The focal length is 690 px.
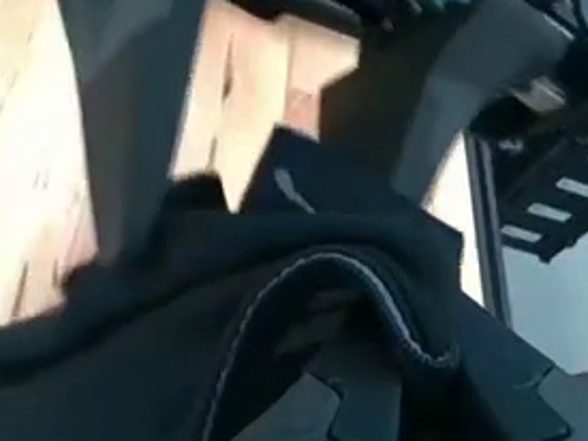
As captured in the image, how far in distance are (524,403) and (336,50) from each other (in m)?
0.472

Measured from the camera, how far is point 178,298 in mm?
111

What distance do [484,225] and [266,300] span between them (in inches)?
15.45

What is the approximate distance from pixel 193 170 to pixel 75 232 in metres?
0.082

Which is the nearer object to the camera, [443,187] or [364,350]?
[364,350]

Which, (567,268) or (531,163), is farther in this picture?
(567,268)

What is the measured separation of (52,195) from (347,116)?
239 mm

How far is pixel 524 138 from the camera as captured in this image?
608 mm

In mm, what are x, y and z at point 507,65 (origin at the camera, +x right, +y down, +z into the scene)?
(47, -34, 147)

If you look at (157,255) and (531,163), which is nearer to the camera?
(157,255)

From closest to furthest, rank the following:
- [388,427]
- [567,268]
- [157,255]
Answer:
[388,427] < [157,255] < [567,268]

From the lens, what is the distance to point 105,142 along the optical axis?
0.388ft

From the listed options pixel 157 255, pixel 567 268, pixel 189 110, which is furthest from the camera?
pixel 567 268

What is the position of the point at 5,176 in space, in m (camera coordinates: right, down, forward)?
(-0.144, -0.022, 0.357)

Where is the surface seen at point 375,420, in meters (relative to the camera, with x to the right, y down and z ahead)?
(0.008, 0.018, 0.064)

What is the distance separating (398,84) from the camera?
0.496 feet

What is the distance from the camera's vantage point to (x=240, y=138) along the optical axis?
43.3 centimetres

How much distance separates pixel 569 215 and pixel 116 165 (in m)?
0.625

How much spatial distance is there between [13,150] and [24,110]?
2.8 centimetres

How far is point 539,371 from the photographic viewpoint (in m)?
0.072

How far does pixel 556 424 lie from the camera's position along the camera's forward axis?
0.200ft

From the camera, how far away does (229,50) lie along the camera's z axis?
471mm

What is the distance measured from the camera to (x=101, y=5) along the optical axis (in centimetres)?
12.1
